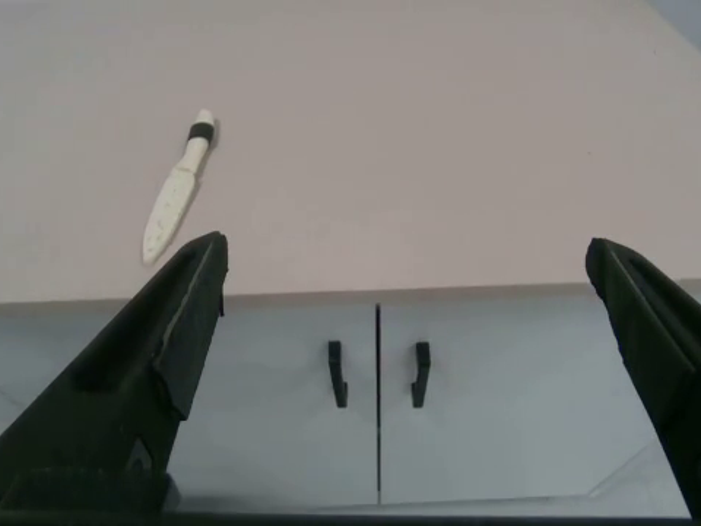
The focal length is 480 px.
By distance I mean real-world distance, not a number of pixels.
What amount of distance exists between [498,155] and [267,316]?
0.923 feet

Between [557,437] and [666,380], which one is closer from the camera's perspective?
[666,380]

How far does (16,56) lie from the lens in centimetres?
63.9

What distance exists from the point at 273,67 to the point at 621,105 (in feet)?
1.398

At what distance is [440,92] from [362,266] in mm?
287

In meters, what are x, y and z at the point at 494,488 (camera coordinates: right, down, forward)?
(0.251, 0.394, 0.815)

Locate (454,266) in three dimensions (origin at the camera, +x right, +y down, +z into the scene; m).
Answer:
(0.087, 0.003, 0.390)

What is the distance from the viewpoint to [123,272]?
0.394 m

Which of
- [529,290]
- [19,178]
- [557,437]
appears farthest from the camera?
[557,437]

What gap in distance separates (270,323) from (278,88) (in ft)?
1.001

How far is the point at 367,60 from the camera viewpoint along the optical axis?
0.620m

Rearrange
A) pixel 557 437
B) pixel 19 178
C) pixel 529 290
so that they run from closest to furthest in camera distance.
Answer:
pixel 529 290, pixel 19 178, pixel 557 437

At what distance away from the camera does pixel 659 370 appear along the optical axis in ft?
0.298

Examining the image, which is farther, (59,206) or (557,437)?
(557,437)

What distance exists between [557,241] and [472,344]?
0.420 feet

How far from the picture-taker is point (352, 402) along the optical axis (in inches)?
21.92

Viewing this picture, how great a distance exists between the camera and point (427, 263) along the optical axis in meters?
0.393

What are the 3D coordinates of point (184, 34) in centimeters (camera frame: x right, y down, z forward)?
(-23.2, -32.2, 67.6)

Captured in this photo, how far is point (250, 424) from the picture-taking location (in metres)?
0.591

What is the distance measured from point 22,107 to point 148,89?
13.7cm

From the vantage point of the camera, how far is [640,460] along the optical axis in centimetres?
72.9

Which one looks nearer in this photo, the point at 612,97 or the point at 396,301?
the point at 396,301

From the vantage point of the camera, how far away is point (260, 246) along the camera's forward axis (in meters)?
0.408
